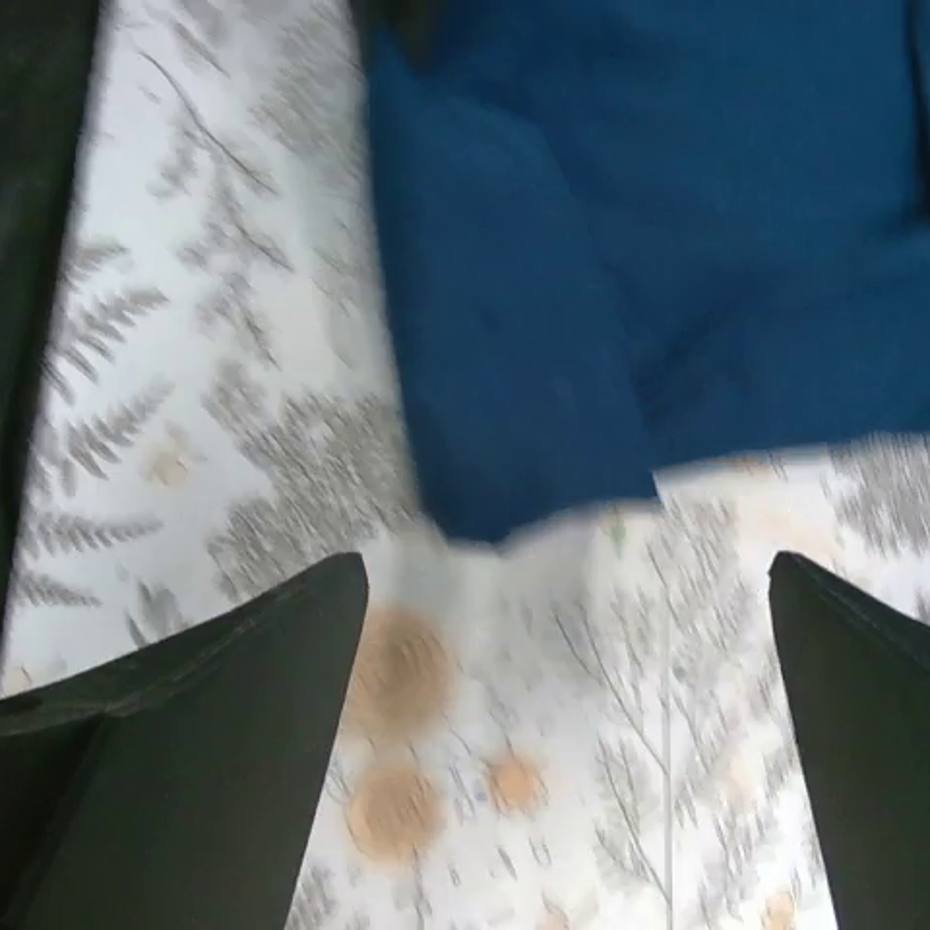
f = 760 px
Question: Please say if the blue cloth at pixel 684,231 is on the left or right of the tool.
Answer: right

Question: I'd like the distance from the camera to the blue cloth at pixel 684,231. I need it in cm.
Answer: 26.8

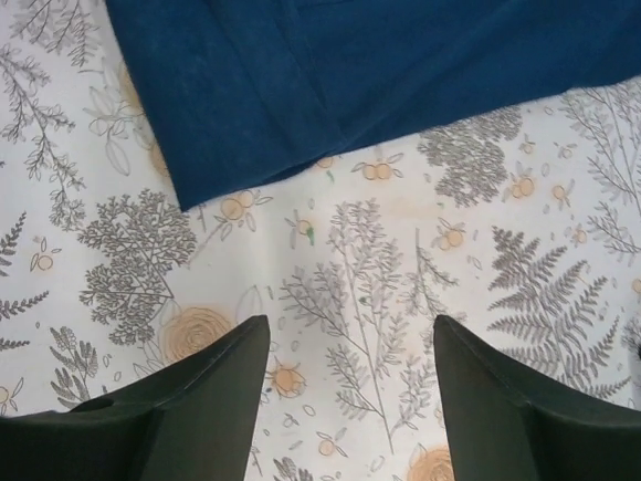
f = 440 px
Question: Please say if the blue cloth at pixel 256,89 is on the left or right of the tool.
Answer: left

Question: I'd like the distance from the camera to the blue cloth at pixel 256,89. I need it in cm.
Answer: 23.2

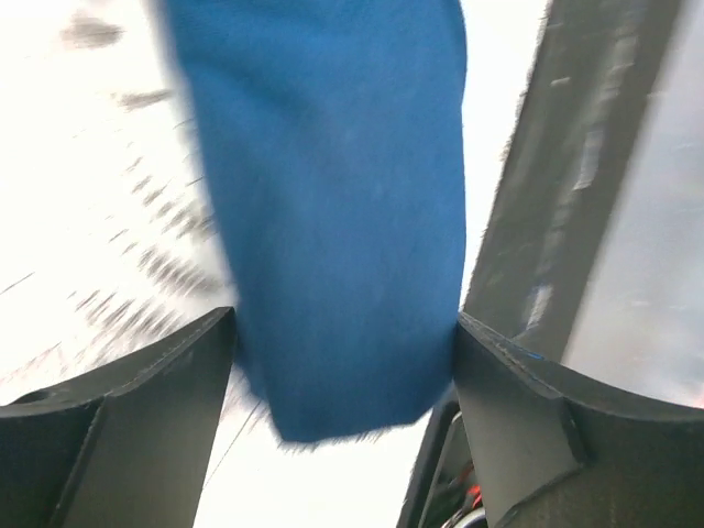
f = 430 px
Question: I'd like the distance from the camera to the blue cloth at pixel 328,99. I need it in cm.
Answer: 10.8

